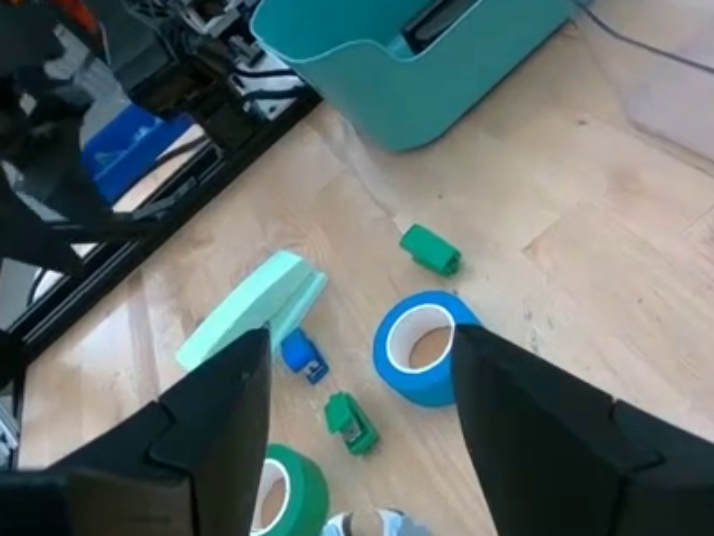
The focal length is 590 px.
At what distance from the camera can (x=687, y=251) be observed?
0.307 m

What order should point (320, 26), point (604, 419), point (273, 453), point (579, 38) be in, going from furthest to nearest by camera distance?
point (320, 26) > point (579, 38) > point (273, 453) > point (604, 419)

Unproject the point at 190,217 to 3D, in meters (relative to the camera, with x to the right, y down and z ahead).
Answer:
(-0.178, -0.054, 0.608)

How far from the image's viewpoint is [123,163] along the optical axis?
213.7 cm

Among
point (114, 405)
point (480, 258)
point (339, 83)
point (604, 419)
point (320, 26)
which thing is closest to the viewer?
point (604, 419)

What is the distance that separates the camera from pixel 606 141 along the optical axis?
1.220ft

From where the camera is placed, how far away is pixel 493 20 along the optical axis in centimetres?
40.7

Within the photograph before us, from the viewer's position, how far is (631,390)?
28.5 cm

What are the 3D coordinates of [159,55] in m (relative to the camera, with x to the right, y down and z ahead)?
(-0.174, -0.188, 0.495)

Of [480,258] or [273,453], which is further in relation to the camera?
[480,258]

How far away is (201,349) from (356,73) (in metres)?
0.213

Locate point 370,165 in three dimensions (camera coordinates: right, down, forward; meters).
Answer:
(0.010, -0.086, 0.489)

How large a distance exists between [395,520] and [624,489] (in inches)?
9.53

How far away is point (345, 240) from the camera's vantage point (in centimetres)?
45.4

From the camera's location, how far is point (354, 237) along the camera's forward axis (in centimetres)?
45.2

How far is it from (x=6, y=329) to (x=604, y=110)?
0.641 m

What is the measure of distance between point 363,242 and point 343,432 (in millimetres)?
154

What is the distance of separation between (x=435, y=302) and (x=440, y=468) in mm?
90

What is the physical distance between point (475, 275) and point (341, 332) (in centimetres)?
9.9

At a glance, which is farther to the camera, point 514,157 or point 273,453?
point 514,157

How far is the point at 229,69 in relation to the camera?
1.786 ft

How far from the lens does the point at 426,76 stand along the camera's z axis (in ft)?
1.333

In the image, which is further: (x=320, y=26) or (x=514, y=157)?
(x=320, y=26)
